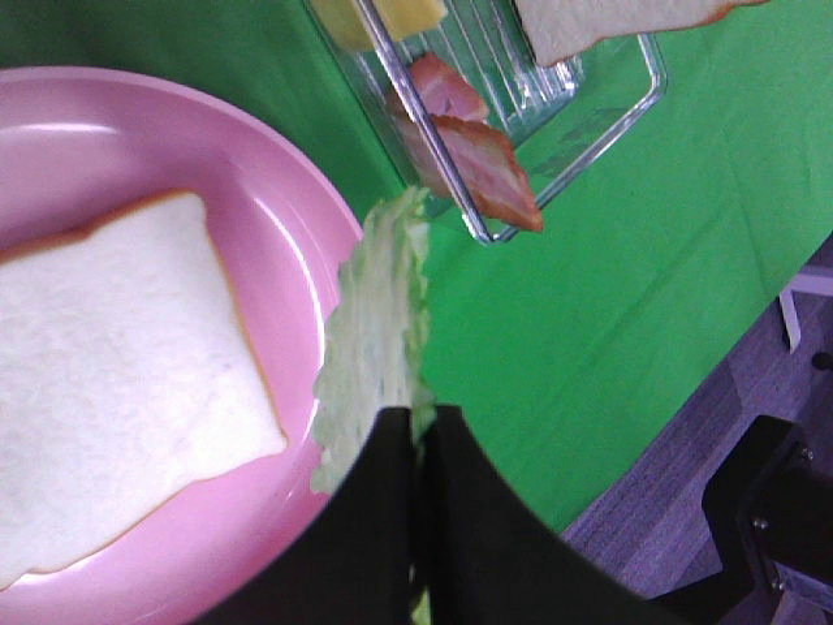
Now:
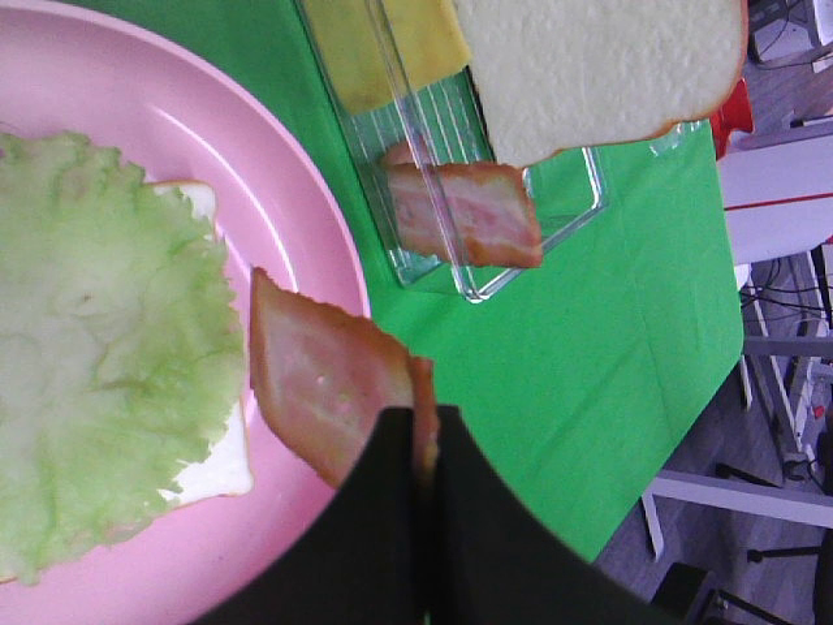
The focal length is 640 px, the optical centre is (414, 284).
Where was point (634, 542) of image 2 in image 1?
[768, 336]
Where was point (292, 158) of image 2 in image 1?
[274, 145]
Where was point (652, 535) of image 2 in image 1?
[789, 329]
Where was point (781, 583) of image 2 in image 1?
out of view
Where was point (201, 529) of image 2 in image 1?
[257, 474]
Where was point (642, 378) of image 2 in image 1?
[729, 242]
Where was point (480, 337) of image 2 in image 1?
[525, 247]
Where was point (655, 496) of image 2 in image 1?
[794, 292]
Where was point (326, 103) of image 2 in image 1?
[319, 44]
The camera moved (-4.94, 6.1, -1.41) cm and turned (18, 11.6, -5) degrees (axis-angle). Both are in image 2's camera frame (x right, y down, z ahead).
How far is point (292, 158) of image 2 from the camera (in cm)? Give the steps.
Match in image 1: (274, 145)
Lens distortion: small
Without the rotation = (274, 145) rotated by (-18, -11.6, 5) degrees = (139, 328)
Shift in y = 328 − 158 = 170 px
Pixels from centre = 328 − 284 = 44 px
Depth = (focal length × move down − pixels from centre × move ahead) / shift = (640 × 6.1 − 44 × (-1.41)) / 170 = (3904 − (-62.04)) / 170 = 3966.04 / 170 = 23.3 cm
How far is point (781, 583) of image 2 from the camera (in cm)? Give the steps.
Match in image 1: out of view, so can't triangulate
Depth ≈ 273.1 cm
